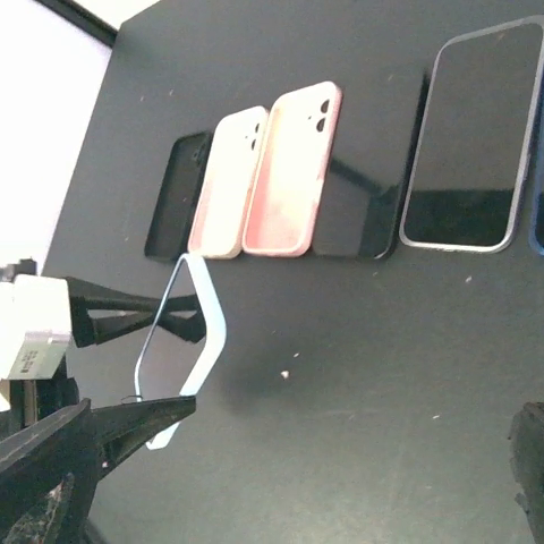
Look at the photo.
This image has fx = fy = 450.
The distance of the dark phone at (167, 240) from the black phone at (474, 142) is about 33.4 cm.
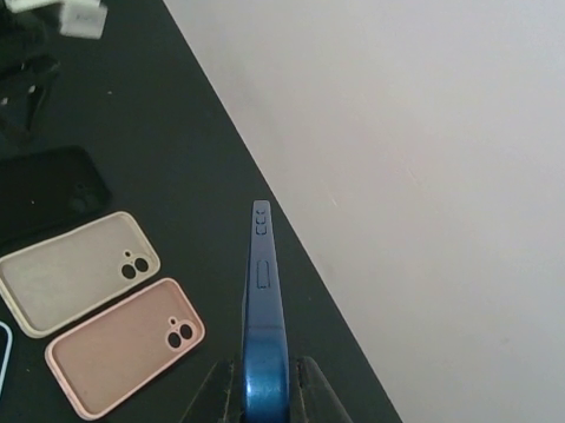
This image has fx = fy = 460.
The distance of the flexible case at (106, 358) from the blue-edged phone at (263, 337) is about 36.1 cm.
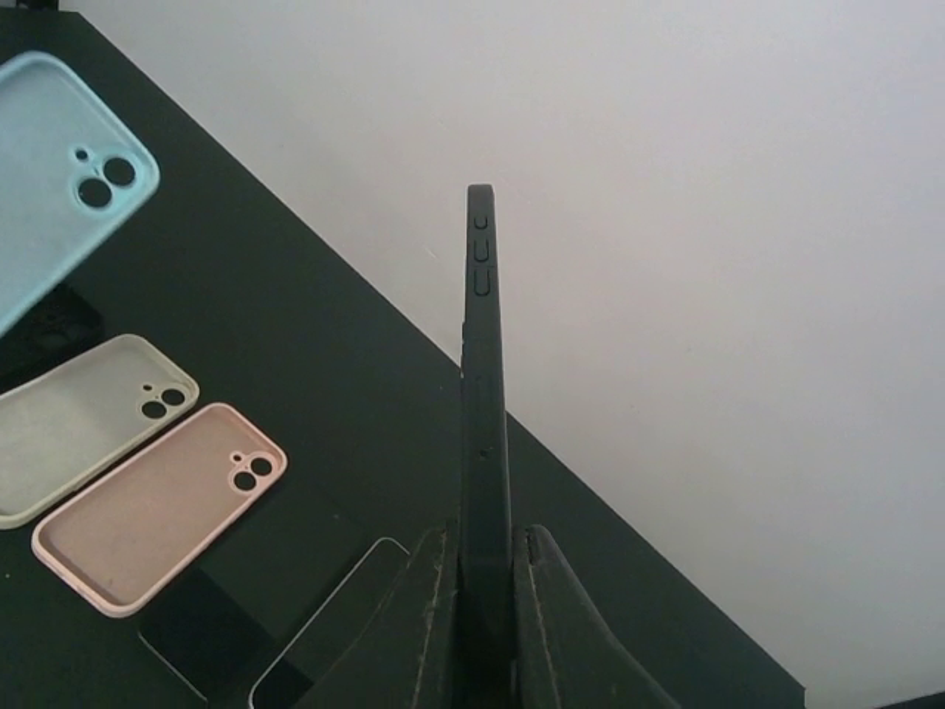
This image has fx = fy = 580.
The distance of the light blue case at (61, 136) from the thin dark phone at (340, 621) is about 32.0 cm.
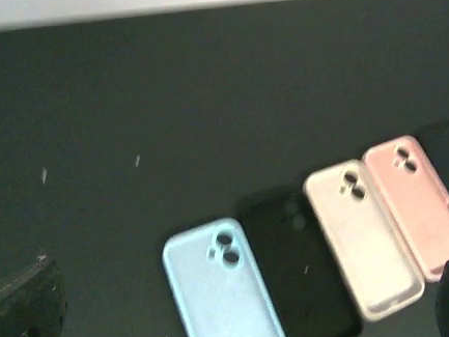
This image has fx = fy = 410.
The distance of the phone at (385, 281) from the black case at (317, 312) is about 7.9 cm.
